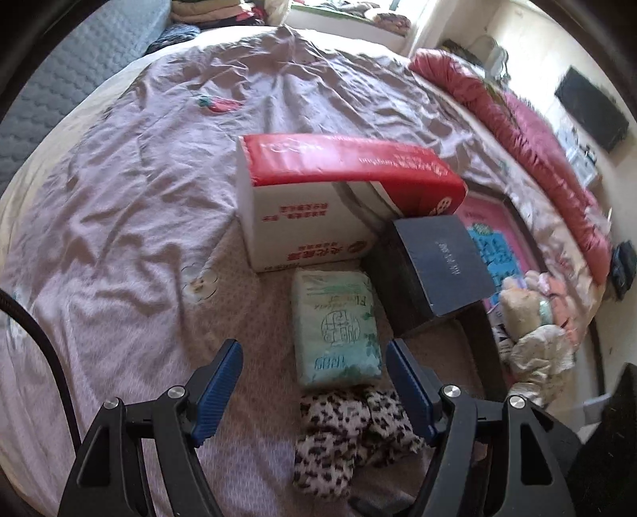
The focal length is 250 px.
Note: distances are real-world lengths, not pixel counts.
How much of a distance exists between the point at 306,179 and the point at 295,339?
9.5 cm

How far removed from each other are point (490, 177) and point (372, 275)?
41.6cm

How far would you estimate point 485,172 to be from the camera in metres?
0.378

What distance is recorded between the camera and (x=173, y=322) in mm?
141

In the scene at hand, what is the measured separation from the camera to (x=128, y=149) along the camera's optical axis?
203 millimetres

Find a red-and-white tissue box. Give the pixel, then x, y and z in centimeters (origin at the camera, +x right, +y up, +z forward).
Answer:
(319, 199), at (0.2, 4.4, 13.3)

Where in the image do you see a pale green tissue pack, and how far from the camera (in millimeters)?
(335, 318), 147 millimeters

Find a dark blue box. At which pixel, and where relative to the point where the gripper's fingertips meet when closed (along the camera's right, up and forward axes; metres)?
(438,263), offset (0.083, 0.045, 0.020)

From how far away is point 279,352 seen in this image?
15.5 cm

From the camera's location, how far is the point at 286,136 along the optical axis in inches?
5.72

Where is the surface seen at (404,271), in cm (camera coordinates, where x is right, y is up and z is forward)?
(5.9, 0.4, 15.5)

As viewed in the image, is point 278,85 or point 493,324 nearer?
point 493,324

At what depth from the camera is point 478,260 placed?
0.160 m

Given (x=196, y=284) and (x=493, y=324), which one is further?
(x=493, y=324)

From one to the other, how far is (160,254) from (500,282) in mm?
350

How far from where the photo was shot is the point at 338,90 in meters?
0.371

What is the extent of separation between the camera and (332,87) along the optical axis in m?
0.371

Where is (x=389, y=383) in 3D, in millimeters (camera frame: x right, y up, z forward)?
(53, -75, 157)

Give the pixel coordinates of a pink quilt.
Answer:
(518,119)

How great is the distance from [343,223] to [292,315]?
0.236 feet

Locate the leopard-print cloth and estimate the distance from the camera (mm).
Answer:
(350, 434), 111 mm

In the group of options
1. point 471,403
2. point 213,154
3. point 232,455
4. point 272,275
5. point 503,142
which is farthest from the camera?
point 503,142
